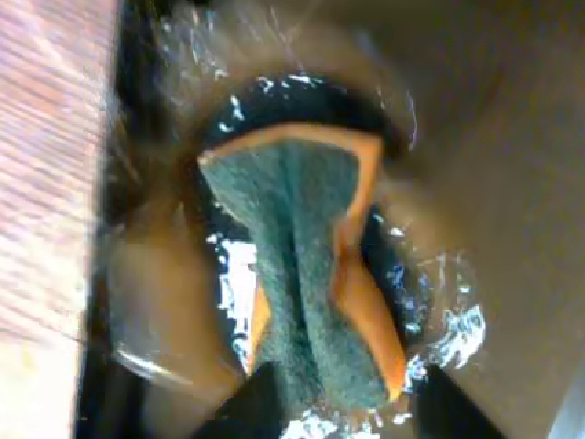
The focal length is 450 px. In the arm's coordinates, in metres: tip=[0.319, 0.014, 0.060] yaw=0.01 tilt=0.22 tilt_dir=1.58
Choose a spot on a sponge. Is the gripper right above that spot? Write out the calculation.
Sponge: pixel (299, 241)
Spot straight below the gripper: (346, 276)
Offset right in the image: about -0.013 m
Offset up in the image: about 0.023 m
Image right, in the arm's axes = (cos(yaw), sin(yaw)) = (cos(0.01), sin(0.01)) = (1.000, 0.010)
Image up, in the arm's axes = (-sin(yaw), cos(yaw)) = (-0.010, 1.000)
Move = offset right * image right + offset up * image up = -0.013 * (1.000, 0.010) + 0.023 * (-0.010, 1.000) = (-0.013, 0.023) m
New position = tip + move = (0.319, 0.014) + (-0.013, 0.023) = (0.306, 0.037) m
Length of the move = sqrt((-0.013)^2 + 0.023^2) = 0.026 m
Lined up (within 0.02 m)? 0.026 >= 0.02, so no
